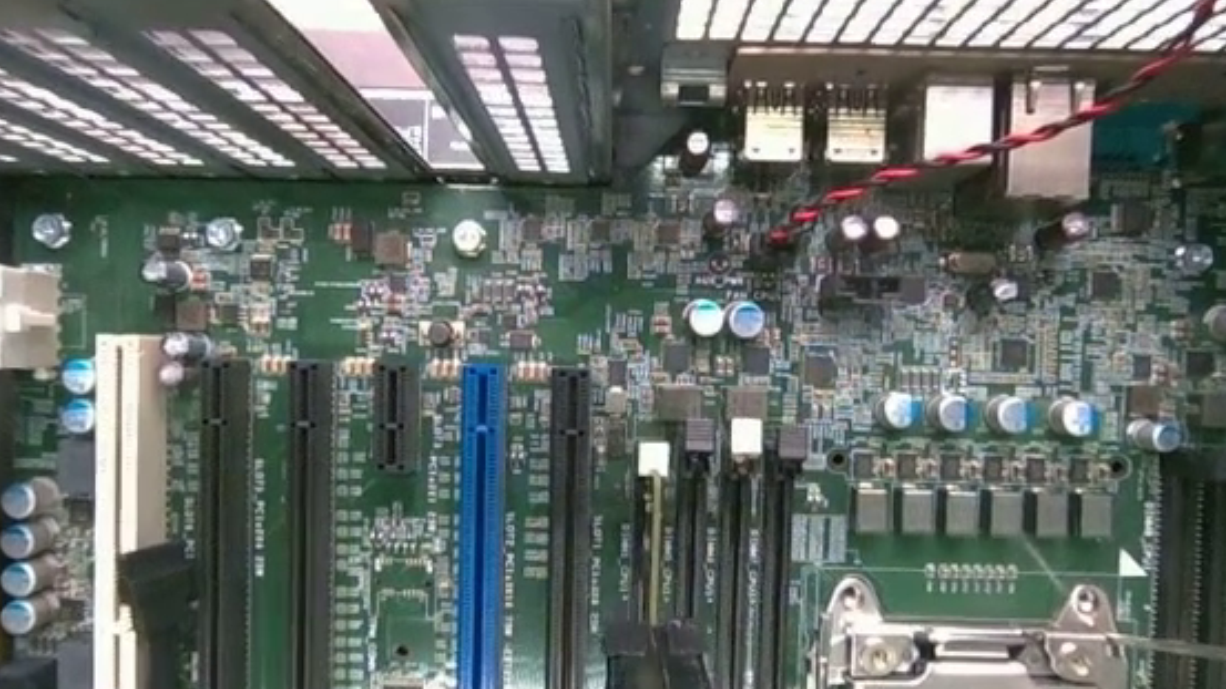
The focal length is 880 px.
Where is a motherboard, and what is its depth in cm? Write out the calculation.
Pixel: (440, 433)
Edge pixels: (18, 522), (1163, 465)
Apparent size = sqrt((1163 - 18)^2 + (522 - 465)^2) = 1146 px
Physical size: about 27.3 cm
Distance from the camera = focal length * physical size / apparent size = 880 * 27.3 / 1146 = 21.0 cm
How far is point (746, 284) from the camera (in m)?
0.207
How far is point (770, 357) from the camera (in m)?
0.207
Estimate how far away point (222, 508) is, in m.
0.202
